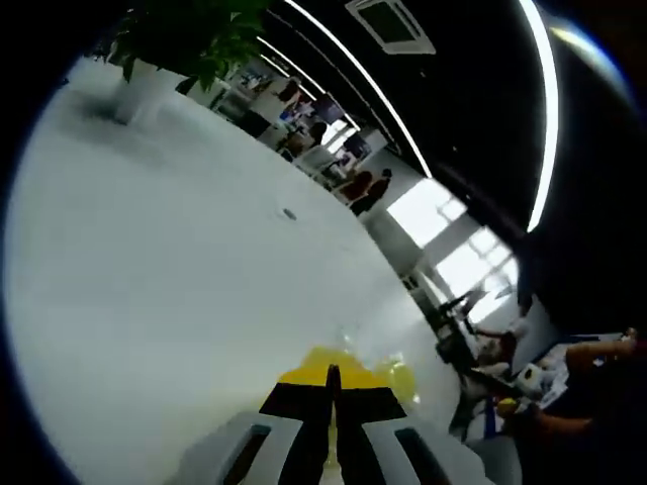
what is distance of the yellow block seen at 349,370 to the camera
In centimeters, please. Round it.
10 centimeters
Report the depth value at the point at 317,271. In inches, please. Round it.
16 inches
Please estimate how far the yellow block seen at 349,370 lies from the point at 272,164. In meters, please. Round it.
0.77 meters
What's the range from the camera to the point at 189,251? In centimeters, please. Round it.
20 centimeters
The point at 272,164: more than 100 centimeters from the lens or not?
no
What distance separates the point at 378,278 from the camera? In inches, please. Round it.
29 inches
